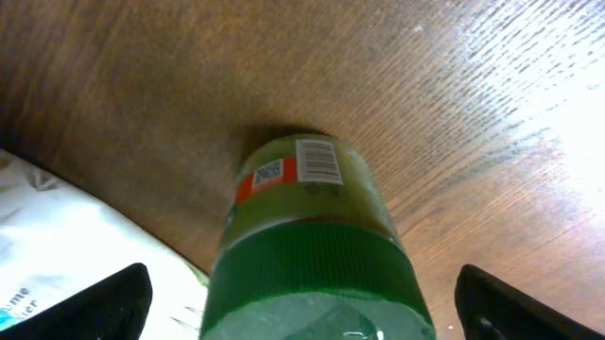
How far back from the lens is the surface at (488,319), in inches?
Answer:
Depth: 3.0 in.
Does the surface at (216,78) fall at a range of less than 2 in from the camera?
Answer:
No.
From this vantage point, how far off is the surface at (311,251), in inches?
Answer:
The camera is 3.2 in from the surface at (311,251).
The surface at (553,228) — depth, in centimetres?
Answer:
Estimated at 17.7 cm.
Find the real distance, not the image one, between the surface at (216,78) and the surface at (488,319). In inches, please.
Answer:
Straight line: 4.8 in.
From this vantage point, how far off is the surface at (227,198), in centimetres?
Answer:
Roughly 15.8 cm from the viewpoint.
